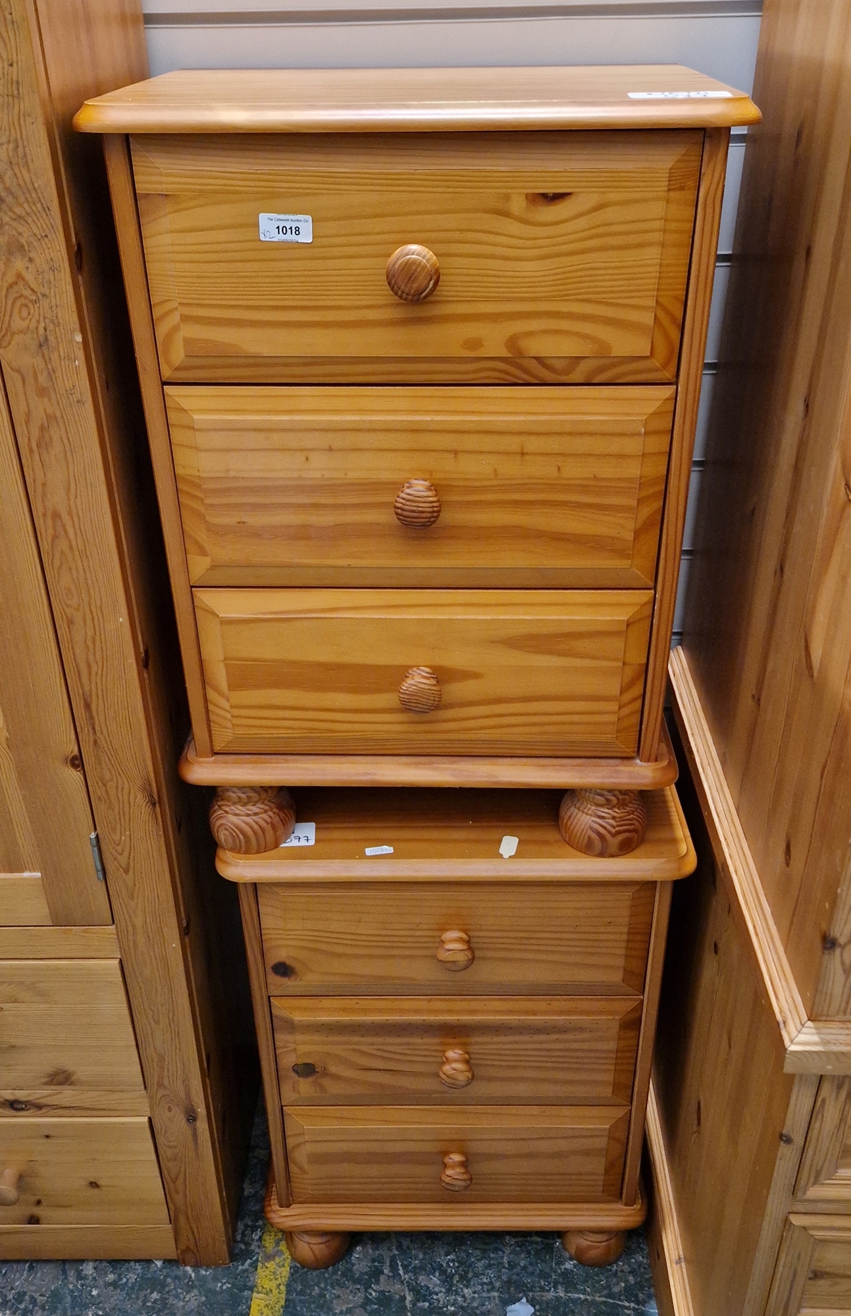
[request] What distance is the small white tag at <678, 95> from the camera at (cm)? Answer in JSON.
[reply] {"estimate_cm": 95.0}
[request] What is the depth value of the top drawer at <461, 197> (cm)? Answer in JSON.
[reply] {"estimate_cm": 96.8}
[request] quick q: the turned wooden bun foot at <602, 821> under 96 cm from the cam? Answer in JSON.
[reply] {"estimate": false}
